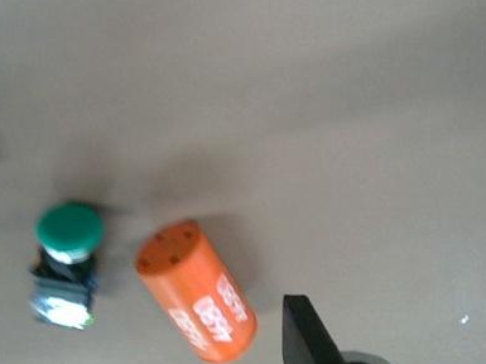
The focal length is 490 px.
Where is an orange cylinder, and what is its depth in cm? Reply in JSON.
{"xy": [177, 263], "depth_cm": 28.0}
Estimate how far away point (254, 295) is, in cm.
33.3
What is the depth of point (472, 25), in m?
0.24
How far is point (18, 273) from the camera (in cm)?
33.7
